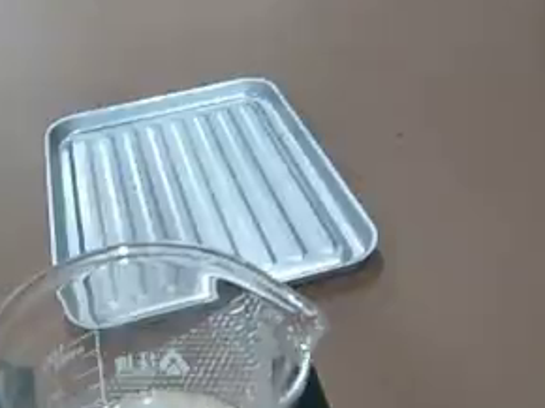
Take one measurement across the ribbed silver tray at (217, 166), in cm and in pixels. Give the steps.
True span ≈ 21.0 cm
Edges: (50, 192), (340, 177)
Span in the image = √((340 - 50)² + (192 - 177)²) = 290 px
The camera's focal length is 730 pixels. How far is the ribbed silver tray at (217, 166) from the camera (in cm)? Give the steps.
Distance from the camera = focal length × true span / span in the image = 730 × 21.0 / 290 = 52.9 cm
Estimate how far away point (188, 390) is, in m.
0.17
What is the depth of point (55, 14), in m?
0.89
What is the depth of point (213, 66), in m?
0.70
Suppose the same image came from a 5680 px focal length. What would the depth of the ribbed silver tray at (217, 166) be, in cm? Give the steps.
Distance from the camera = focal length × true span / span in the image = 5680 × 21.0 / 290 = 411.3 cm
